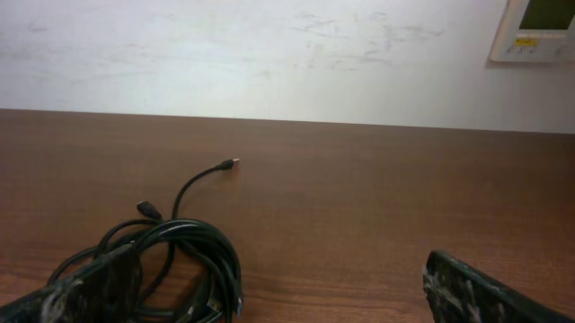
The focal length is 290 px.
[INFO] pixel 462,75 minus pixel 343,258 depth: 24.4 cm
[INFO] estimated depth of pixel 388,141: 55.1 cm
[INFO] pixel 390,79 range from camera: 56.8 cm
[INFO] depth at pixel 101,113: 65.0 cm
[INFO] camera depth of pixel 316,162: 47.9 cm
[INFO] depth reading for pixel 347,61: 55.8 cm
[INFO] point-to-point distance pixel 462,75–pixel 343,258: 45.5 cm
